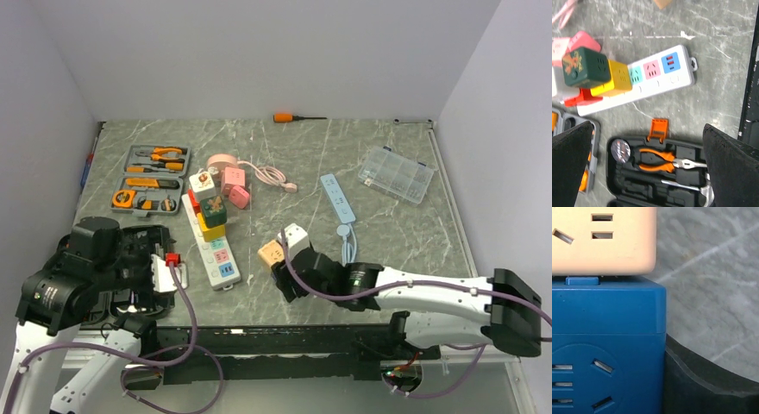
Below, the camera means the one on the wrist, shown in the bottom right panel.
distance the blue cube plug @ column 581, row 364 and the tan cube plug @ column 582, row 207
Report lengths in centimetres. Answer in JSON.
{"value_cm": 5.5}

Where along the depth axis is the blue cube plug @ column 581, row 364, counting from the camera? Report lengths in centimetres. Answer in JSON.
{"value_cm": 9.6}

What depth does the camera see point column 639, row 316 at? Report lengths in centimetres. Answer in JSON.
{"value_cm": 9.8}

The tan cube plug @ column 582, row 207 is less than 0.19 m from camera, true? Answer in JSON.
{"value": true}

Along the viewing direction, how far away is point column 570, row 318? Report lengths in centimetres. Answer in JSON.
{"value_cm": 9.3}

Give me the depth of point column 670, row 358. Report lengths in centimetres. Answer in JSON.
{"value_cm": 9.8}

